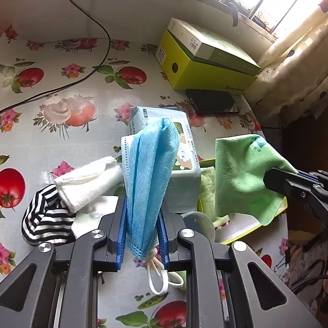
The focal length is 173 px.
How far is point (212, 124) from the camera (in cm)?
37.9
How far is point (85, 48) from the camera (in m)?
0.386
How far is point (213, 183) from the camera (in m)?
0.270
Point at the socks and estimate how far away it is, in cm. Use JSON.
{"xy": [84, 184], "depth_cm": 21.5}
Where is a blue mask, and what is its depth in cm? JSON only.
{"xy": [149, 175], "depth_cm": 9.1}
